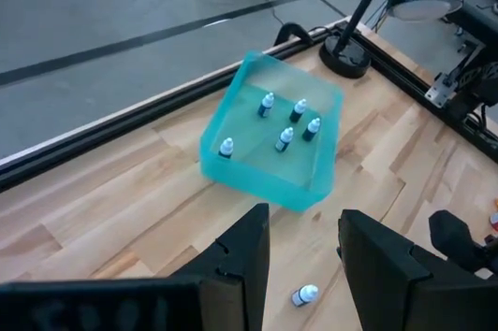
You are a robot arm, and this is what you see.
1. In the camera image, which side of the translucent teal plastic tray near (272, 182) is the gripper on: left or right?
right
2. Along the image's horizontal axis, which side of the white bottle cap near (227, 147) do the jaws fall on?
right
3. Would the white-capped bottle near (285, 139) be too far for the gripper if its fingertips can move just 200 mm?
yes
